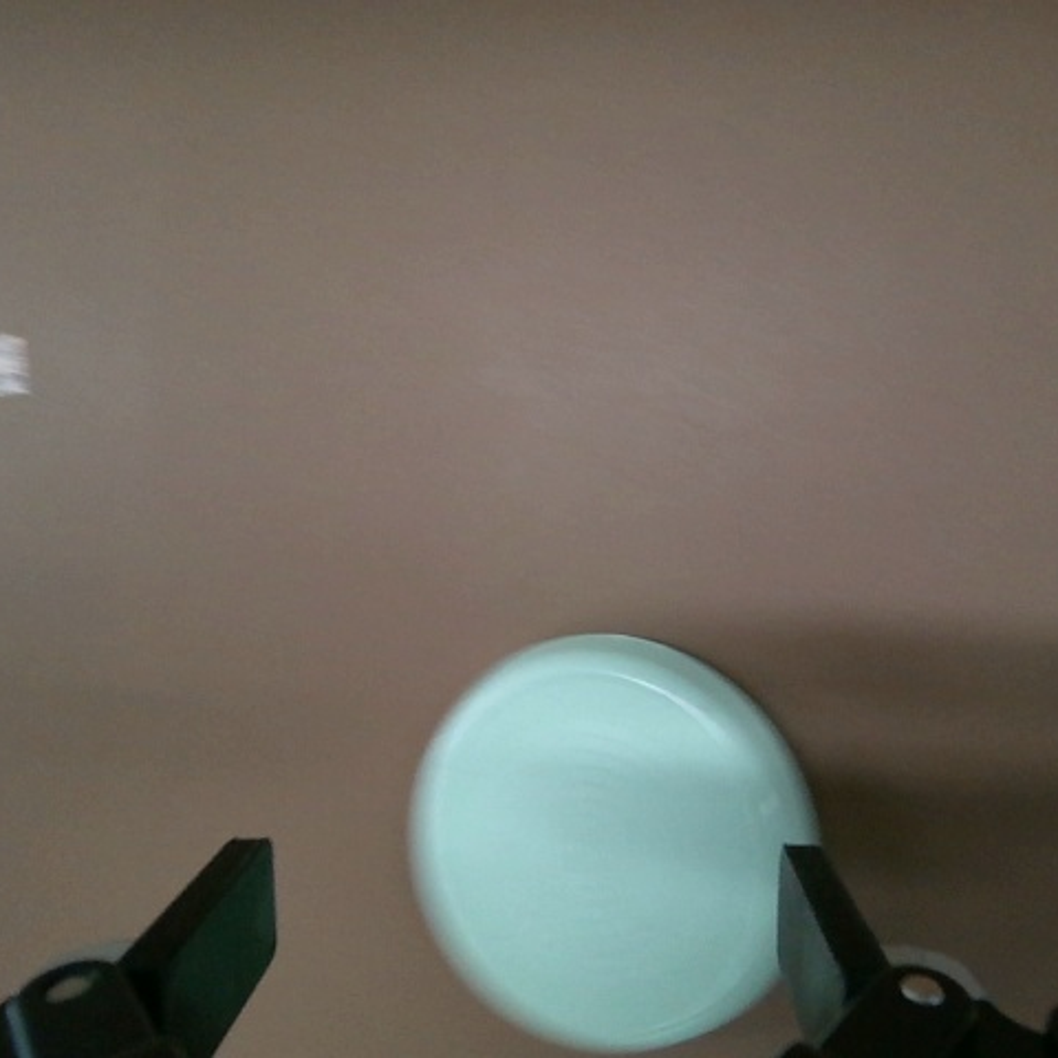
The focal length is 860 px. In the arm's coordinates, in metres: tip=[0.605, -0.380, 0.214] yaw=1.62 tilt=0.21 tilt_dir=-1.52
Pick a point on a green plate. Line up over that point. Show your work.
Green plate: pixel (611, 803)
Spot straight below the gripper: (665, 632)
Offset right in the picture: about -0.022 m
Offset up in the picture: about -0.072 m
Picture right, in the arm's axes = (cos(yaw), sin(yaw)) = (cos(1.62), sin(1.62)) = (-0.049, 0.999)
Picture up, in the arm's axes = (-sin(yaw), cos(yaw)) = (-0.999, -0.049)
Move = offset right * picture right + offset up * picture up = -0.022 * (-0.049, 0.999) + (-0.072) * (-0.999, -0.049) = (0.073, -0.018) m
Goal = tip + move = (0.605, -0.380) + (0.073, -0.018) = (0.678, -0.398) m
Distance to move = sqrt(0.073^2 + (-0.018)^2) = 0.075 m
Lined up before the move (within 0.02 m)? 0.075 >= 0.02, so no
